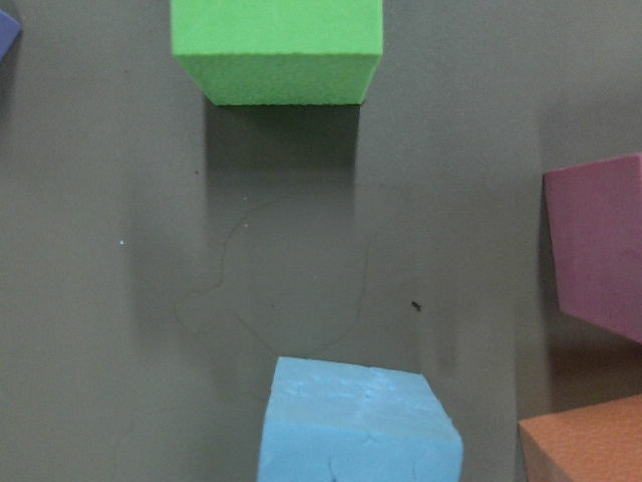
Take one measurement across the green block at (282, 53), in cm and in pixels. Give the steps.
True size ≈ 5.9 cm
Opposite edges: (173, 53), (382, 53)
Size in pixels = 382 - 173 = 209 px
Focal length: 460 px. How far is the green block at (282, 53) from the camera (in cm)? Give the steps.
Distance from the camera = focal length × true size / size in pixels = 460 × 5.9 / 209 = 13.0 cm
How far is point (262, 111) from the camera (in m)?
0.190
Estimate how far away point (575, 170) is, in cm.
16.8
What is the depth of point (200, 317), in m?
0.195
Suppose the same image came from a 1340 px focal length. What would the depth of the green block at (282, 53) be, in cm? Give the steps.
Distance from the camera = focal length × true size / size in pixels = 1340 × 5.9 / 209 = 37.8 cm
